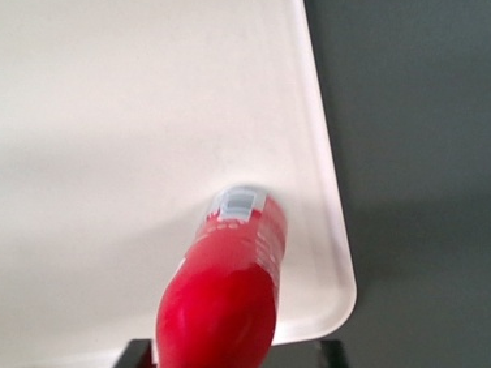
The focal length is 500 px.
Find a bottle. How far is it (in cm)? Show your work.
Pixel: (222, 316)
Opposite edges: (157, 323), (260, 365)
Apparent size = sqrt((260 - 157)**2 + (365 - 323)**2) = 111 px
Real size ~ 4.0 cm
Distance from the camera = focal length * real size / apparent size = 500 * 4.0 / 111 = 18.0 cm
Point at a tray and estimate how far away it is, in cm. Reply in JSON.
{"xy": [73, 99], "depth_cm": 29.7}
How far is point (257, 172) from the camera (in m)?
0.307
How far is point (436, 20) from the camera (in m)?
0.278
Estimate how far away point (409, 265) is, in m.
0.324
